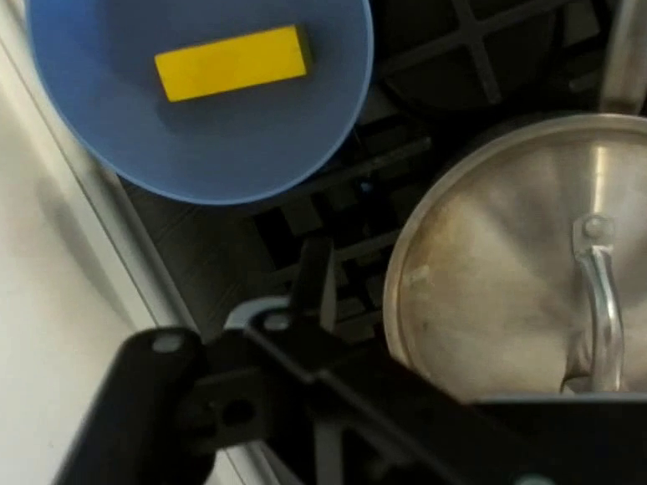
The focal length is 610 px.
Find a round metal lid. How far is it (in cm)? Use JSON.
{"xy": [532, 255], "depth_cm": 30.4}
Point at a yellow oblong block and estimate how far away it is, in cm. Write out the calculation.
Pixel: (232, 63)
Edges: (160, 79), (303, 49)
Size in pixels = √((303 - 160)² + (79 - 49)²) = 146 px
Actual size ≈ 8.3 cm
Depth = focal length × actual size / size in pixels = 610 × 8.3 / 146 = 34.7 cm
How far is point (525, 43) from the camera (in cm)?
36.0
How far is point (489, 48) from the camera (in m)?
0.360
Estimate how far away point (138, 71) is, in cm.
35.2
